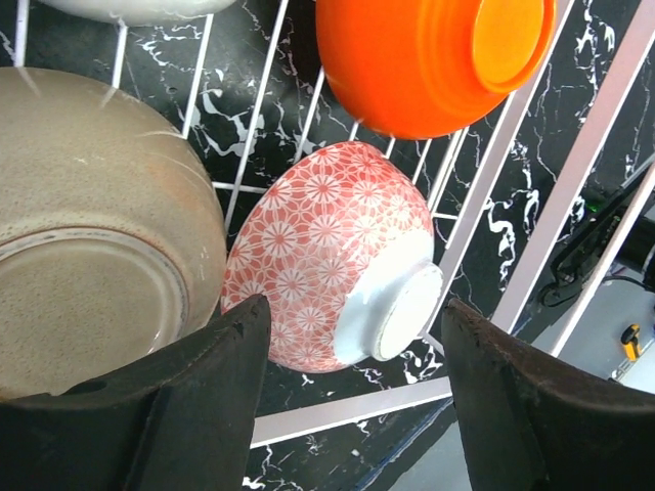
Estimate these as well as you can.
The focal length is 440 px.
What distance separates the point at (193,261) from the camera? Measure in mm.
The z-distance from the camera to the point at (193,261) is 139 millimetres.

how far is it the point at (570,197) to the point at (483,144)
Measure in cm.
Measured in 3D, the distance from the point at (570,197) to the point at (483,144) is 11.9 centimetres.

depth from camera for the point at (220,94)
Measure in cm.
From where the picture was taken, the point at (220,94) is about 22.2 centimetres away.

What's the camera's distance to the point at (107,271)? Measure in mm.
The point at (107,271) is at a depth of 122 millimetres.

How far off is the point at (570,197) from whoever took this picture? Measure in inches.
The distance from the camera to the point at (570,197) is 9.0 inches.

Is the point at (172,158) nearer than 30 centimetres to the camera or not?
Yes

